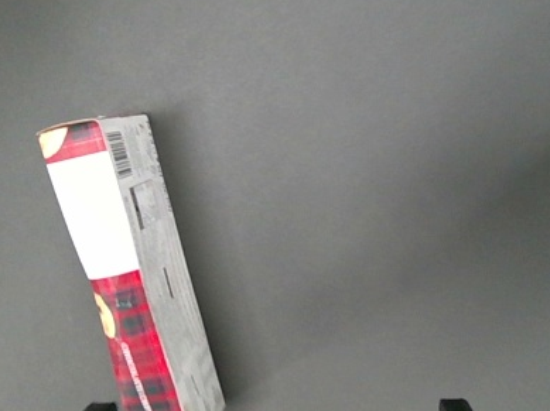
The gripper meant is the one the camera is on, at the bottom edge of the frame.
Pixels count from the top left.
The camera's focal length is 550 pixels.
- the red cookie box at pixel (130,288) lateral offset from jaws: 10.2 centimeters left
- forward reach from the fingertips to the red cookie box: 18.0 centimeters
